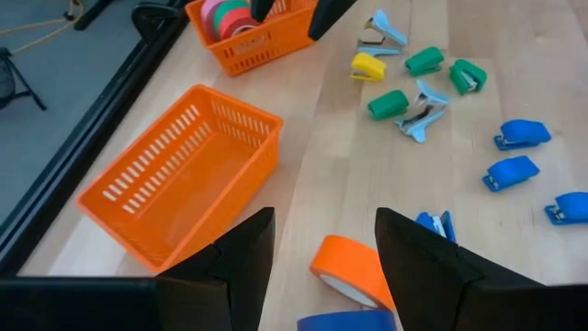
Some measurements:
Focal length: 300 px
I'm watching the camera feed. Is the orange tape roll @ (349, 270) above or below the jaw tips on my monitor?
below

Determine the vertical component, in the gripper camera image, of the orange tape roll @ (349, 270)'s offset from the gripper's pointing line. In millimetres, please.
down 64

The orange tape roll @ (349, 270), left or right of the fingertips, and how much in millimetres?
right 22

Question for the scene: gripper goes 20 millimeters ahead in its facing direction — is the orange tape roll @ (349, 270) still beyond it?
yes

